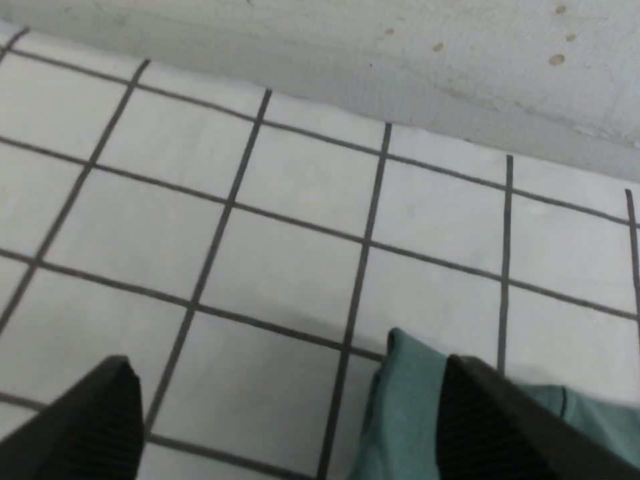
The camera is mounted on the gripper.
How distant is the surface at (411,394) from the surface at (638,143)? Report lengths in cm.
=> roughly 15.6 cm
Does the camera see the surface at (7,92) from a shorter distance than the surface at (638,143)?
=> yes
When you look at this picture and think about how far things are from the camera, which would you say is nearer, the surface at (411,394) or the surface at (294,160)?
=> the surface at (411,394)
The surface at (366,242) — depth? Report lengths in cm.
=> roughly 20.8 cm
